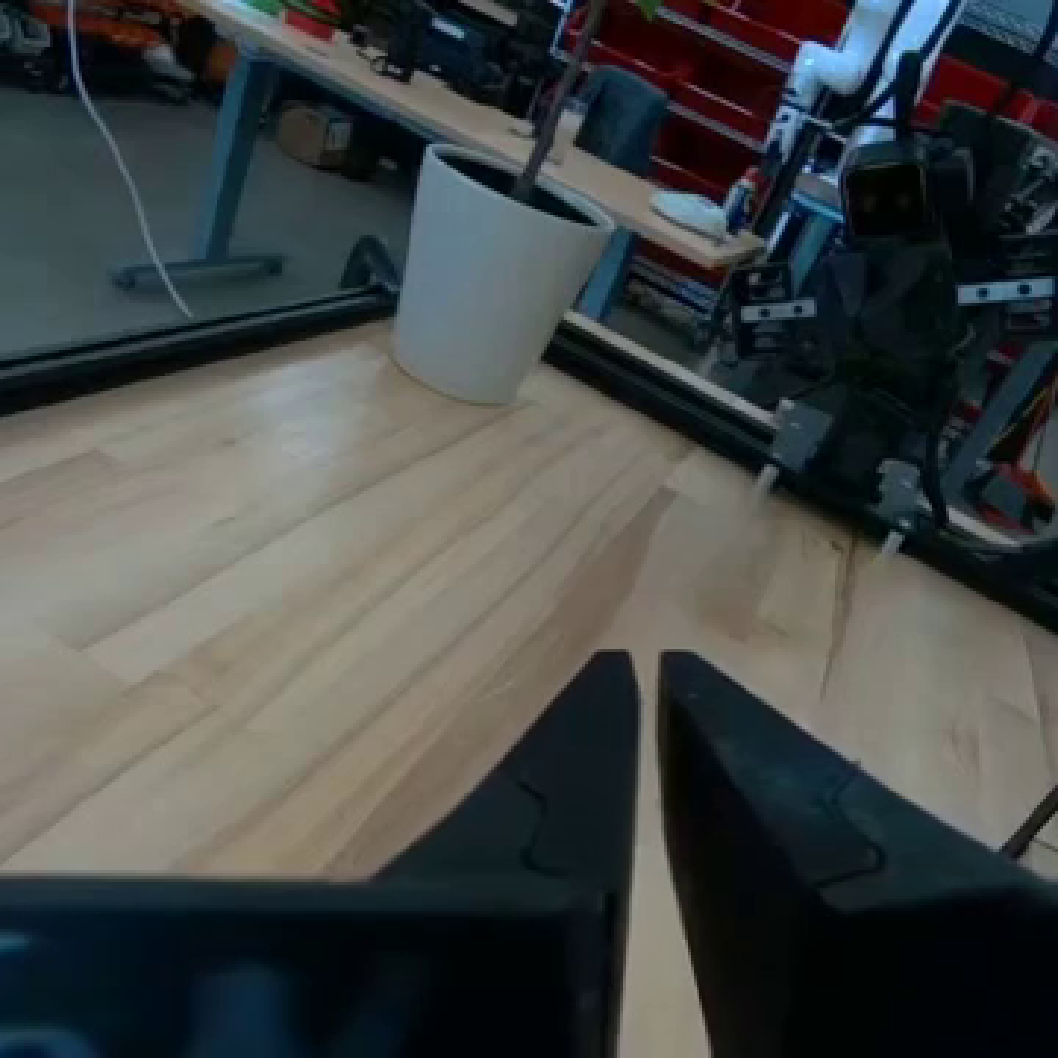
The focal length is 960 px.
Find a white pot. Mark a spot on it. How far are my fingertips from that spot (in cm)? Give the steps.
Where the fingertips would meet: pixel (658, 704), depth ≈ 11.0 cm
White pot: pixel (501, 260), depth ≈ 59.0 cm
Ahead = object depth - fingertip depth = 59.0 - 11.0 = 48.0 cm
Right of the fingertips ≈ -5.3 cm
Down from the fingertips ≈ -19.1 cm
Straight-line distance = sqrt(ahead^2 + right^2 + down^2) = sqrt(48.0^2 + (-5.3)^2 + (-19.1)^2) = 51.9 cm
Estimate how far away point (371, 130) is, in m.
4.527
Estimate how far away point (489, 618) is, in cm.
44.2
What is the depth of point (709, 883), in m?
0.084
